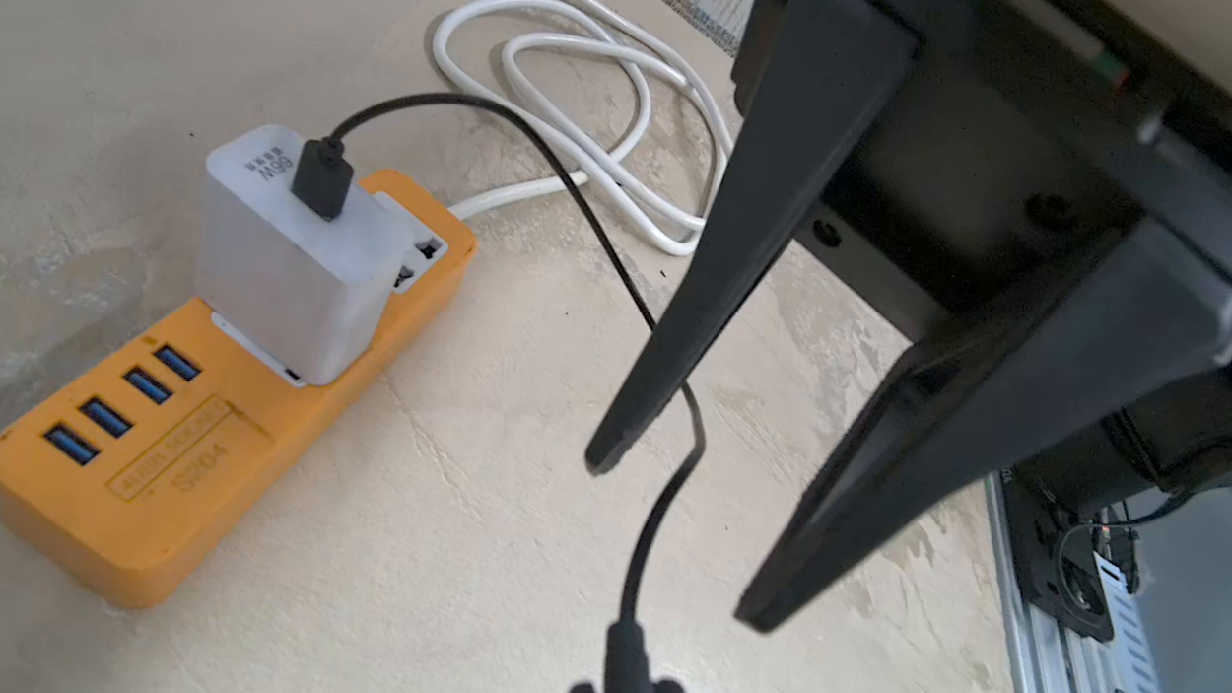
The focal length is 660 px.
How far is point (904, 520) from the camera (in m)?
0.103
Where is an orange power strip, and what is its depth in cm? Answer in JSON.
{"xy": [141, 460], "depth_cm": 16.9}
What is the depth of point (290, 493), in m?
0.209
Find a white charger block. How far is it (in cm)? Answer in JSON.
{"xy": [299, 275], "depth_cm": 17.8}
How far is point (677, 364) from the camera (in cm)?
12.0
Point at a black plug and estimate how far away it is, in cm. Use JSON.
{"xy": [324, 176], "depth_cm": 17.2}
